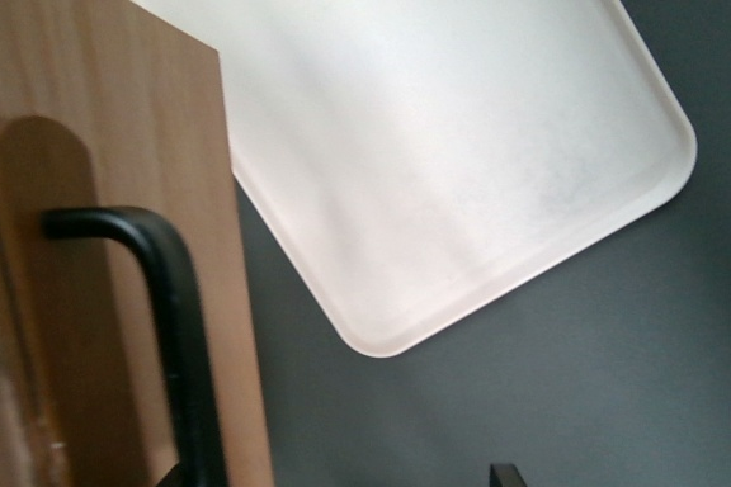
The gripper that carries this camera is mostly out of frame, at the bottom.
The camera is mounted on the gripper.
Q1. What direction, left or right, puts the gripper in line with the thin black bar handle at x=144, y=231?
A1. I'm going with left.

